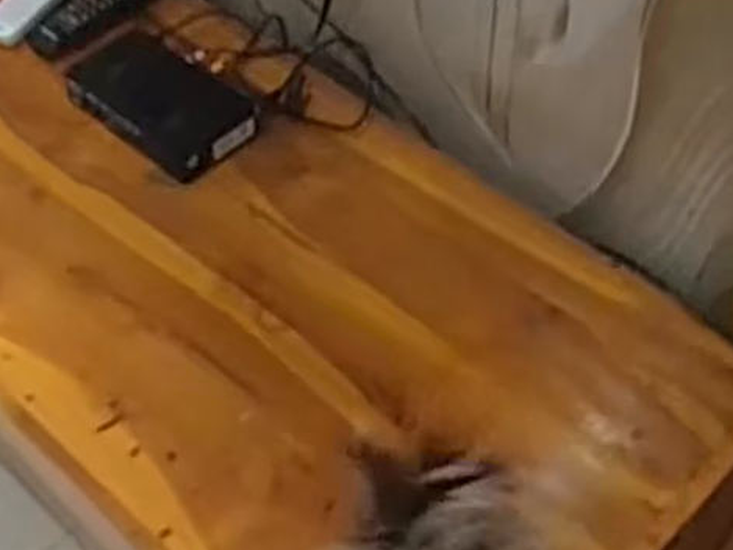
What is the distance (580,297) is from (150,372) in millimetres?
359

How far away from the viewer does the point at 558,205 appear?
3.475 feet

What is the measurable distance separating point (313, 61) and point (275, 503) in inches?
18.83

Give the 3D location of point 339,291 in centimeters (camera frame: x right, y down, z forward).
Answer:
(-2.3, 1.4, 95.7)

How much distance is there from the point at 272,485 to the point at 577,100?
41.3cm

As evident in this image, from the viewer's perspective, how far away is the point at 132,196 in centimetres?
100.5

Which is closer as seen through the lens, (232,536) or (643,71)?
(232,536)

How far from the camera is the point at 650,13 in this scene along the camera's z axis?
34.59 inches

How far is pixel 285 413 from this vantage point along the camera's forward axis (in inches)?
33.87

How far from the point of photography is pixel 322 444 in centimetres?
83.7

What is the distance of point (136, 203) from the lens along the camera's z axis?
3.281 ft

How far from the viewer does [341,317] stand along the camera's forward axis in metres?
0.929

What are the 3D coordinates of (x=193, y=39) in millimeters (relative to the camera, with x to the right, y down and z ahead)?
(-170, -230, 1103)

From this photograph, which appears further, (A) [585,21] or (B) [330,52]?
(B) [330,52]

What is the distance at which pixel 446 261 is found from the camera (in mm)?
990

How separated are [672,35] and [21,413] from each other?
577 mm

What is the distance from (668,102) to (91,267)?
0.489m

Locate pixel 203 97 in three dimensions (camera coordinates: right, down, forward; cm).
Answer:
(-15.2, -16.5, 104.6)

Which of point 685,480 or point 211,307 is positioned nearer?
point 685,480

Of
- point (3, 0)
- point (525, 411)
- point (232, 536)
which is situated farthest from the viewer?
point (3, 0)

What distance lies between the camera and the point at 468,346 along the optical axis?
94.6 centimetres

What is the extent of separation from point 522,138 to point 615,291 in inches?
6.88

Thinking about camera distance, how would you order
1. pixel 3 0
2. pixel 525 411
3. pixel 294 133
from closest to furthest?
pixel 525 411
pixel 294 133
pixel 3 0
